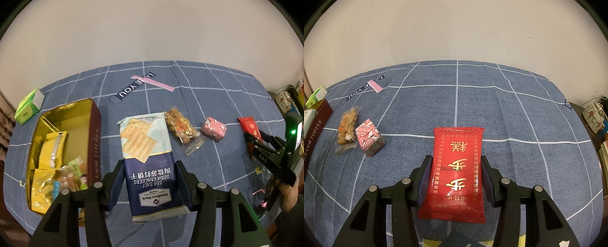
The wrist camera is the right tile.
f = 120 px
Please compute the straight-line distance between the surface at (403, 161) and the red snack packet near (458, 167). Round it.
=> Approx. 7 cm.
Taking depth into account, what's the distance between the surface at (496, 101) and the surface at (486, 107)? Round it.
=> Approx. 3 cm.
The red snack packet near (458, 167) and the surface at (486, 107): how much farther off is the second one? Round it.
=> Approx. 8 cm.
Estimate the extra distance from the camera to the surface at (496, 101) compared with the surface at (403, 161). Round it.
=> Approx. 7 cm.
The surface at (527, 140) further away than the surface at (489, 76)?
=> No.
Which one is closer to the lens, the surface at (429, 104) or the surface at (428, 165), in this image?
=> The surface at (428, 165).
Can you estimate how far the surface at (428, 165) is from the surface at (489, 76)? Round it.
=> Approx. 25 cm.
